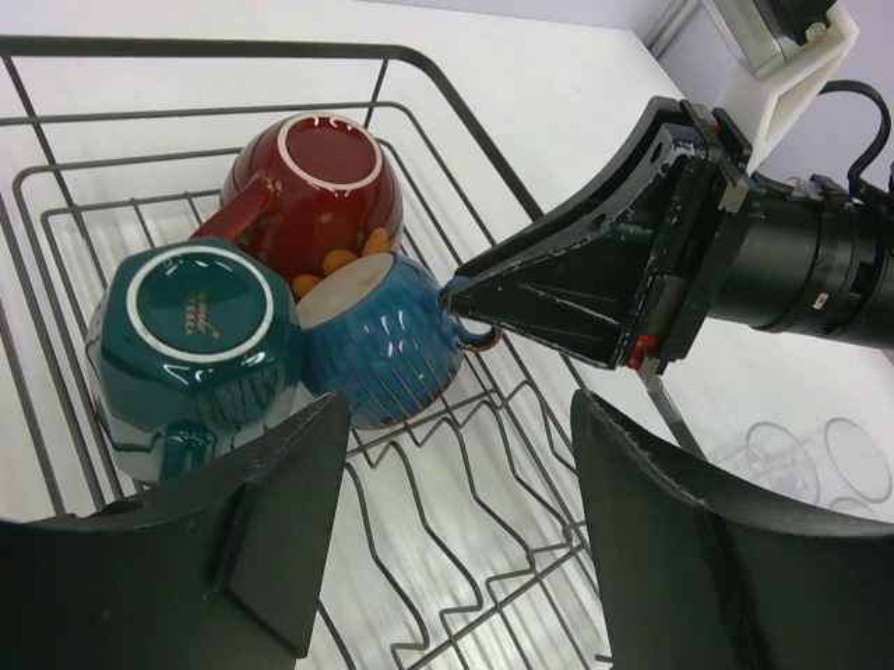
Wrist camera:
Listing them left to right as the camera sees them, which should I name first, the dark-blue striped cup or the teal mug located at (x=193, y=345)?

the teal mug

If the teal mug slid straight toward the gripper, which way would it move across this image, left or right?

right

